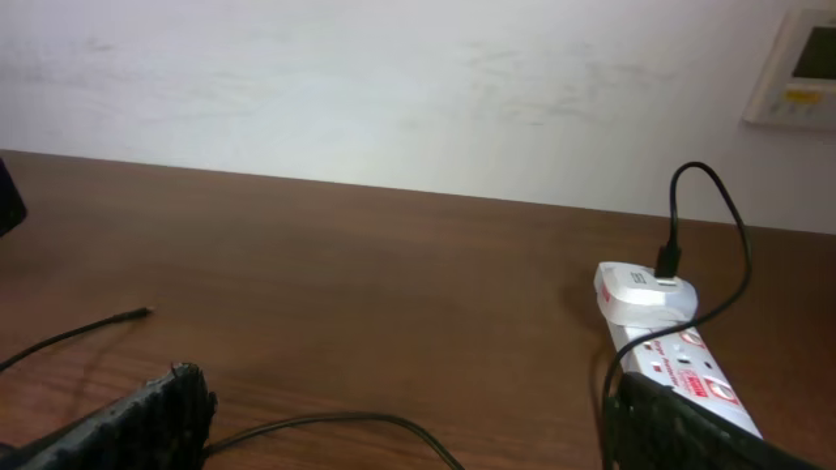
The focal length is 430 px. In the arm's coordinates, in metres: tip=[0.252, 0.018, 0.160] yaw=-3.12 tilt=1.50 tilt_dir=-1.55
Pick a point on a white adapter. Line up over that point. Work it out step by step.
White adapter: at (645, 304)
Where the gripper would land: below the image
Error right in the image: about 0.185 m
Error up in the image: about 0.201 m
Image right, in the arm's axes = (cos(yaw), sin(yaw)) = (cos(-3.12), sin(-3.12)) = (-1.000, -0.022)
Image up, in the arm's axes = (-sin(yaw), cos(yaw)) = (0.022, -1.000)
Move = error right * image right + error up * image up = 0.185 * (-1.000, -0.022) + 0.201 * (0.022, -1.000) = (-0.181, -0.205) m
Target = tip + move = (0.252, 0.018) + (-0.181, -0.205) = (0.071, -0.187) m
Length of the move = sqrt((-0.181)^2 + (-0.205)^2) = 0.273 m
Lined up already (within 0.02 m)? 0.273 >= 0.02, so no
